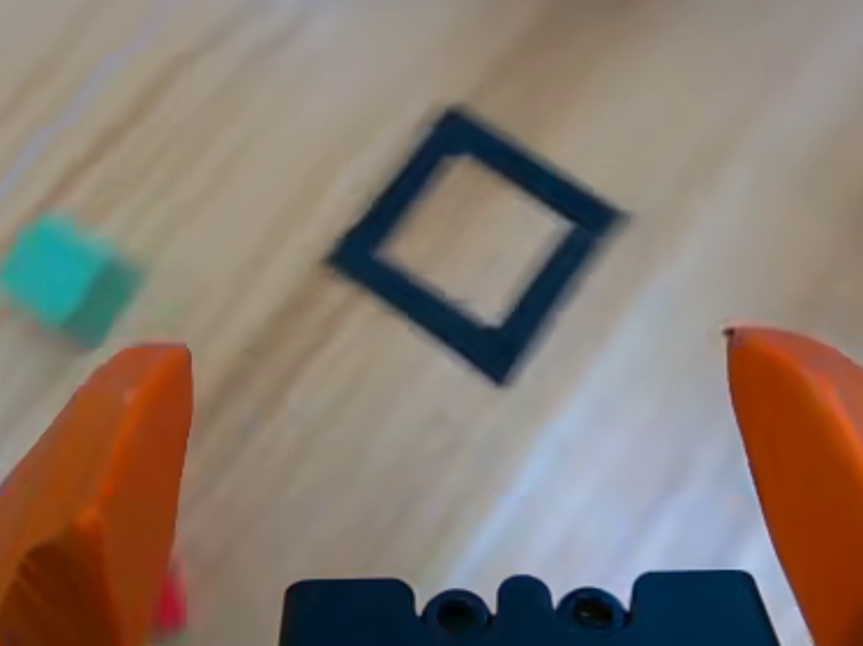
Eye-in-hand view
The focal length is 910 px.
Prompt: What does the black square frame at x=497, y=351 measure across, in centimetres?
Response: 9.9

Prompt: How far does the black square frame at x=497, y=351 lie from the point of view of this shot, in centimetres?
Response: 40.6

